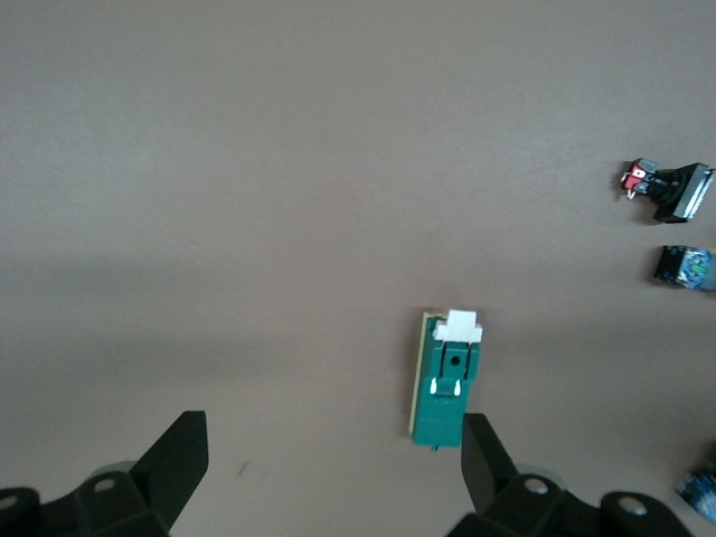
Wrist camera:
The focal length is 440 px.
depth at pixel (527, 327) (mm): 419
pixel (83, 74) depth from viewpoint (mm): 363
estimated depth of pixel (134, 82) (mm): 366
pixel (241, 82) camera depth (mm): 371
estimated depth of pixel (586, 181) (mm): 402
